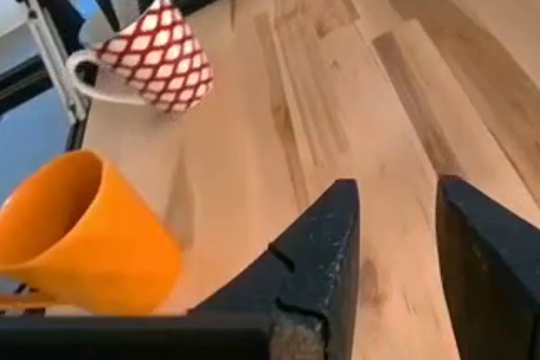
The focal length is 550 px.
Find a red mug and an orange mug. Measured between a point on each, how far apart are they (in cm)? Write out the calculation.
Red mug: pixel (153, 54), depth: about 48.1 cm
Orange mug: pixel (78, 241), depth: about 31.3 cm
Offset in the image plane: about 12.4 cm
Depth offset = 48.1 - 31.3 = 16.8 cm
Total distance = sqrt(offset in the image plane^2 + depth offset^2) = sqrt(12.4^2 + 16.8^2) = 20.9 cm
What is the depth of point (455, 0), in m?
0.47
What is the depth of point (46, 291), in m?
0.33
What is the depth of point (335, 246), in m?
0.07
